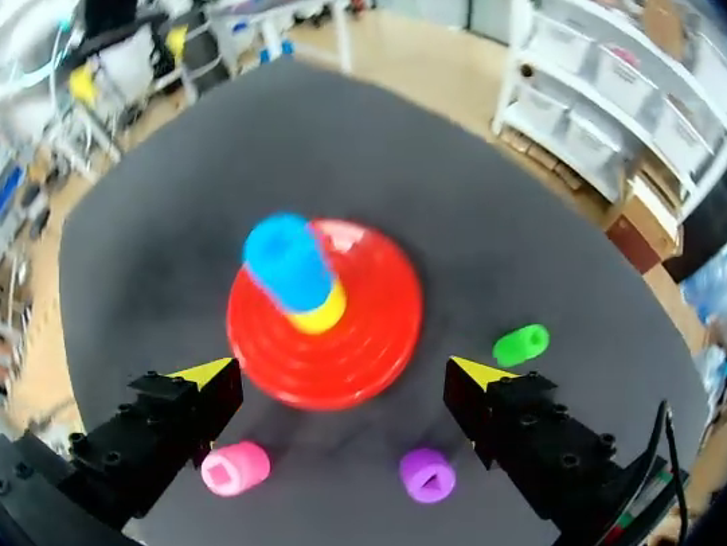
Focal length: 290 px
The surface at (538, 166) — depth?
135.8 cm
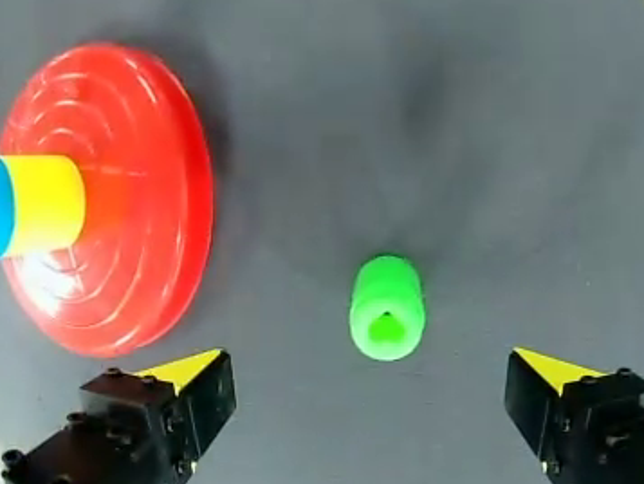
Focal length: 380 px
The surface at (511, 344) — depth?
16.7 cm
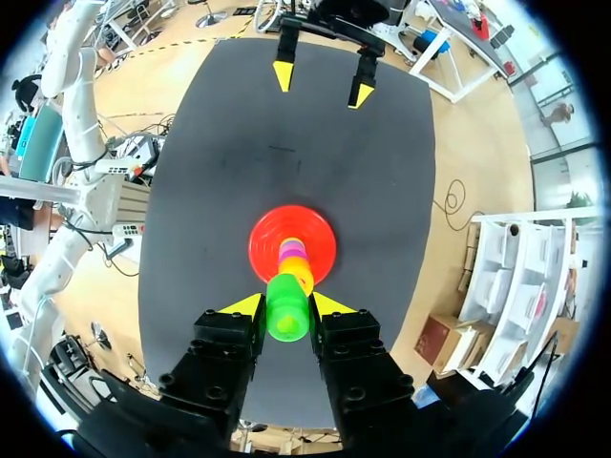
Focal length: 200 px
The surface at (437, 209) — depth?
123.3 cm
